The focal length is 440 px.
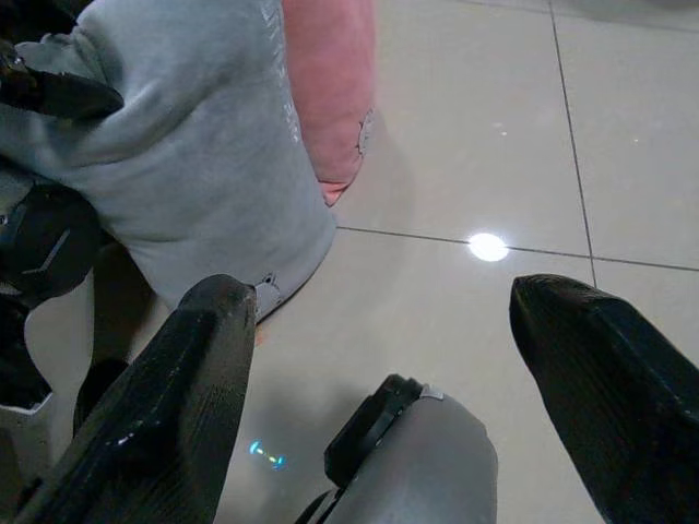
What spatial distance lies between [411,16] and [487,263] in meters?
0.504

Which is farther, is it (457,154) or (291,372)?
(457,154)

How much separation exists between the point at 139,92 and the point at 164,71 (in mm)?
22

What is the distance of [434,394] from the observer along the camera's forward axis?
0.882ft

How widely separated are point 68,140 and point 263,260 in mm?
230

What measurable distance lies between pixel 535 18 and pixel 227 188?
765 mm

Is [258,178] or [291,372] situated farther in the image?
[291,372]

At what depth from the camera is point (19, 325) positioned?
1.140 ft

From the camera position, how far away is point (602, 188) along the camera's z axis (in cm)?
70.5

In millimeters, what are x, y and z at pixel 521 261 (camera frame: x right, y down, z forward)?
(248, 5, 641)

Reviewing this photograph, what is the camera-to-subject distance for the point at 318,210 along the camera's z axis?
22.18 inches

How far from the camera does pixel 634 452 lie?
0.210ft

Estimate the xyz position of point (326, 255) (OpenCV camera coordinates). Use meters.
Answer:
(-0.034, -0.003, 0.628)

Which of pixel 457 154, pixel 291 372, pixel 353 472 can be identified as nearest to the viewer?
pixel 353 472

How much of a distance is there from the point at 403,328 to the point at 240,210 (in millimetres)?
283

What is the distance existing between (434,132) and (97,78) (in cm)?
53.4

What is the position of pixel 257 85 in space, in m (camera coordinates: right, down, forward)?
(-0.075, -0.139, 0.357)

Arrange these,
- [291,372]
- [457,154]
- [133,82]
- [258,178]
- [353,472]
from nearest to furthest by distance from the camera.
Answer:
[353,472] → [133,82] → [258,178] → [291,372] → [457,154]

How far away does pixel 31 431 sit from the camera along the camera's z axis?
39.9 centimetres

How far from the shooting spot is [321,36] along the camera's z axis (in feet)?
1.440

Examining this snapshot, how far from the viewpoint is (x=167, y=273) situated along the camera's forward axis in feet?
1.441

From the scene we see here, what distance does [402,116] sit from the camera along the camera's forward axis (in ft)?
2.407

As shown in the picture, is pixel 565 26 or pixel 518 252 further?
pixel 565 26
